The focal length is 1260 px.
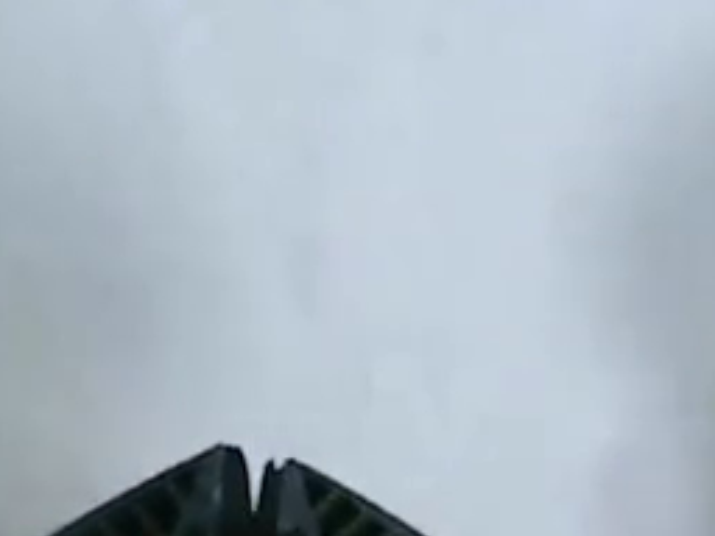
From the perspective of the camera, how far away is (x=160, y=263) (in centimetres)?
16.3

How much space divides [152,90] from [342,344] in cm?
4.1

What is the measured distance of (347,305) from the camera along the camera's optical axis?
0.163 m

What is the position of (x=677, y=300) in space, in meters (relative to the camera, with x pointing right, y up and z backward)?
(0.040, -0.004, -0.161)

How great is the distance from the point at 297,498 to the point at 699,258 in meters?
0.067

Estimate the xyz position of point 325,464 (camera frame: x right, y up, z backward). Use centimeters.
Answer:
(-0.4, -2.6, -16.5)

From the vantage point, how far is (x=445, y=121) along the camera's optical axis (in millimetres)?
160

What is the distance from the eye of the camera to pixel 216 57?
16.0cm

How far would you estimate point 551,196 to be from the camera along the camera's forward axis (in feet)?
0.526

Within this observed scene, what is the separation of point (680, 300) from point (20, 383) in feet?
0.283

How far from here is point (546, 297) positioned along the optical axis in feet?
0.530

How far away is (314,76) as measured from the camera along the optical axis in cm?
16.0

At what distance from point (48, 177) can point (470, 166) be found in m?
0.055

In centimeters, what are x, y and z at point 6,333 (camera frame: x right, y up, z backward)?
(-4.6, -0.9, -16.5)

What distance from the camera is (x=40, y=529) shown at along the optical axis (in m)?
0.167

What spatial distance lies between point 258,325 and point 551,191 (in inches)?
1.63

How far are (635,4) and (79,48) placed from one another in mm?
70

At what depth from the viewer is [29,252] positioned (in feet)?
0.537
